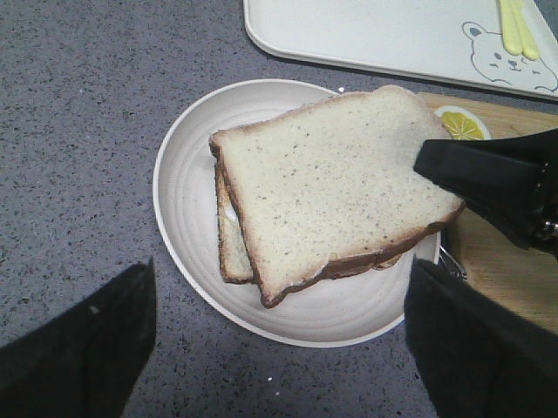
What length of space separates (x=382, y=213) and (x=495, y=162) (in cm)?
6.6

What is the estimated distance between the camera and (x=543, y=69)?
0.485 meters

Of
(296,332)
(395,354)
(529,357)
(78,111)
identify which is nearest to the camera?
(529,357)

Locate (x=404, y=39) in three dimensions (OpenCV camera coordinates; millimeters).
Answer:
(129, -156, 447)

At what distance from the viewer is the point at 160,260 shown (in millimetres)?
261

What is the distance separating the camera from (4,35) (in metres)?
0.312

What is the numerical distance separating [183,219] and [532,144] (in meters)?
0.202

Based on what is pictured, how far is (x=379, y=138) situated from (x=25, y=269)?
8.67 inches

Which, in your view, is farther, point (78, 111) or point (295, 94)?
point (295, 94)

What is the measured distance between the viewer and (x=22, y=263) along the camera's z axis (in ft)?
0.783

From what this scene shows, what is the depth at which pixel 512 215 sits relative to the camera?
222mm

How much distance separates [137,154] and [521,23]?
18.90 inches

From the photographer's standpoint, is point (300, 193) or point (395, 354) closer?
point (300, 193)

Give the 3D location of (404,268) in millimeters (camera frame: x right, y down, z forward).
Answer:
(88, 55, 301)

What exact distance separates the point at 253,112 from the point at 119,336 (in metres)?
0.258

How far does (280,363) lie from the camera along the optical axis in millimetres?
251

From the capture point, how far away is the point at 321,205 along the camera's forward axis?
0.248 metres

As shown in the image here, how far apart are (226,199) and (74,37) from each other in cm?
18.2

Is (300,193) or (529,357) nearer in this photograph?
(529,357)

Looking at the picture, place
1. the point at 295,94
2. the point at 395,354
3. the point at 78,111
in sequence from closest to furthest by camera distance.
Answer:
the point at 395,354 → the point at 78,111 → the point at 295,94

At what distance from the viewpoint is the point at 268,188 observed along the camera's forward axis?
25.0 centimetres

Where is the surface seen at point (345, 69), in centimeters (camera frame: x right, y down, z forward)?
(6.1, -11.1, 39.5)

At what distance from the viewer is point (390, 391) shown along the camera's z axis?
261 mm
